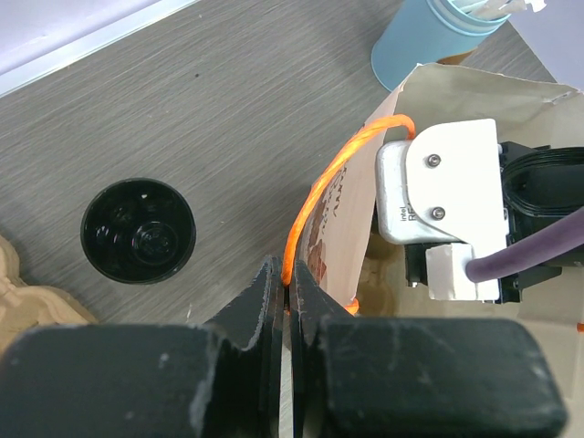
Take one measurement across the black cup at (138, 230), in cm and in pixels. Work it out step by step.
Physical span ≈ 8.8 cm
Edge pixels: (81, 230), (195, 230)
Span in pixels = 195 - 81 = 114 px
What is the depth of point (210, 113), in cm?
45.4
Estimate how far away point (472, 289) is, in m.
0.11
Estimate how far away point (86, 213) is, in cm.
28.0
